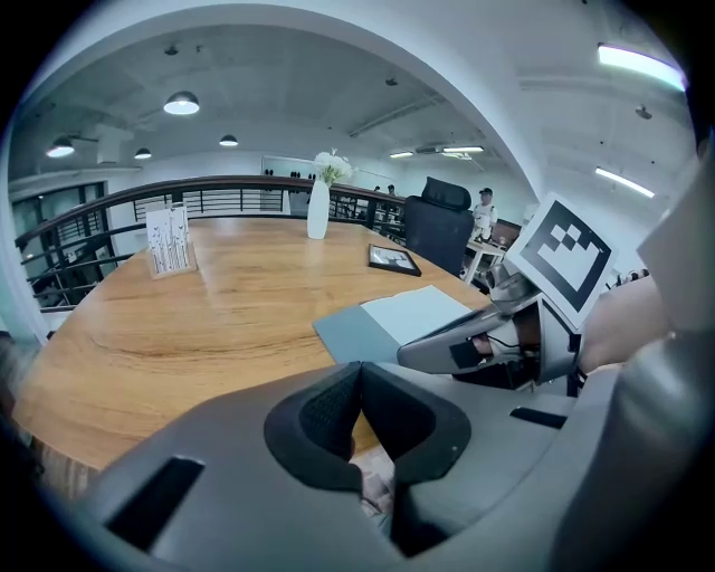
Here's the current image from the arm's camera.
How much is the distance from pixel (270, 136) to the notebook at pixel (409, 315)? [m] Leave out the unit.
6.619
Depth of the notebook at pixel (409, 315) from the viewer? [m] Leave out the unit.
0.287
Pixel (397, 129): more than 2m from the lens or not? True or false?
True.
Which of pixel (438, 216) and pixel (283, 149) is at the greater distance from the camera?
pixel (283, 149)
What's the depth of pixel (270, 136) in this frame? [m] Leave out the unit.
3.965
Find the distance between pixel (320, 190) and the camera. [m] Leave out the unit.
0.534
